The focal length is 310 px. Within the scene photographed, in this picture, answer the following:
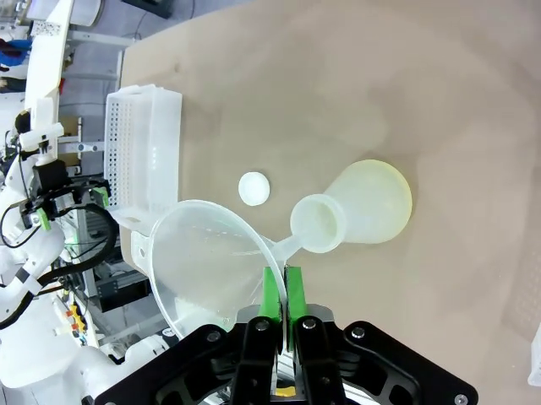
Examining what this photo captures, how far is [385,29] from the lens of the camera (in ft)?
1.085

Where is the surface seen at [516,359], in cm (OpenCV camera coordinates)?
(32.7, 20.6, 27.7)

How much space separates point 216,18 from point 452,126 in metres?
0.444

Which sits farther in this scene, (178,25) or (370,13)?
(178,25)

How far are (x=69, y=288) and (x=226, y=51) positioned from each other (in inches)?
74.68

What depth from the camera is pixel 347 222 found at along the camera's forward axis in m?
0.232

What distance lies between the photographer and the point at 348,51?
36.5cm

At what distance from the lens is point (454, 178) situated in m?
0.317

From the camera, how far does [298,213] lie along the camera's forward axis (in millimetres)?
251

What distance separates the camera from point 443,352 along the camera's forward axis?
0.341 meters

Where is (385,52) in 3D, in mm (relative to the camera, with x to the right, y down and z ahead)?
(143, -198, 338)

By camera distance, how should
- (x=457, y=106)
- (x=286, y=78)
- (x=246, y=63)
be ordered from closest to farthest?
(x=457, y=106), (x=286, y=78), (x=246, y=63)

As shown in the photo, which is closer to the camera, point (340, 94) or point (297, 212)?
point (297, 212)

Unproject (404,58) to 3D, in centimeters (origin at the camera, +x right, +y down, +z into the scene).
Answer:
(16.4, -18.6, 32.6)

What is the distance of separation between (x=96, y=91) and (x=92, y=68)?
324mm

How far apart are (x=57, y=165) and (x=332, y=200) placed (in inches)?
16.45

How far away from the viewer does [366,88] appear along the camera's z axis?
0.361 m

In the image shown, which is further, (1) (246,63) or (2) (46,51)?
(2) (46,51)

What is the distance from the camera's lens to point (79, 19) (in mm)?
2416

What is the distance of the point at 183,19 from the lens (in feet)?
5.819

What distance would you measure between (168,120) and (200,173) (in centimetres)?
12.2

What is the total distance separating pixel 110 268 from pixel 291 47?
6.065 ft

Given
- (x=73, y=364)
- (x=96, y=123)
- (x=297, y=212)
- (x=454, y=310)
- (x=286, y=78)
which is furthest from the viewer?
(x=96, y=123)
